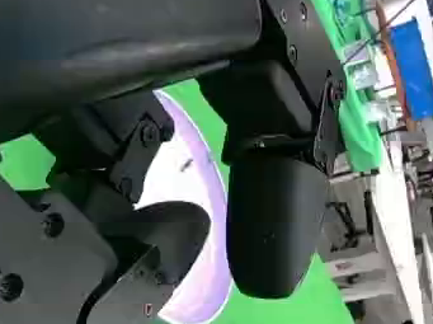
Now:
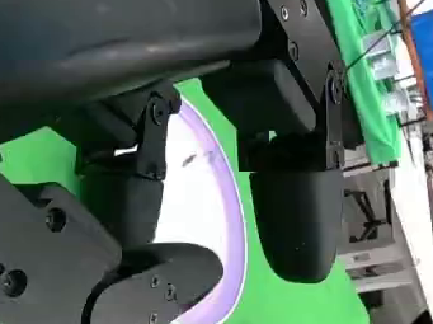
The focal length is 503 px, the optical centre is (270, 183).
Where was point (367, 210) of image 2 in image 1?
[347, 220]
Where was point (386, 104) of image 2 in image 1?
[367, 113]
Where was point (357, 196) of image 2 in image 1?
[338, 207]
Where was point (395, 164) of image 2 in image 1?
[376, 171]
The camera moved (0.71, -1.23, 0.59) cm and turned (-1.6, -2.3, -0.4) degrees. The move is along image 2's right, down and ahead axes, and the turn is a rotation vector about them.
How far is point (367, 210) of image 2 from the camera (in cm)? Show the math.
Same point in image 1: (347, 220)
Lens distortion: small
Without the rotation = (347, 220) rotated by (1.6, 2.3, 0.4) degrees = (367, 207)
Shift in y = 207 - 210 = -3 px, too small to triangulate
Depth: about 343.2 cm
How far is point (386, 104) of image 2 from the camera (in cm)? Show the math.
Same point in image 1: (367, 113)
Lens distortion: small
Without the rotation = (367, 113) rotated by (1.6, 2.3, 0.4) degrees = (389, 99)
Shift in y = 99 - 104 = -5 px, too small to triangulate
Depth: about 111.3 cm
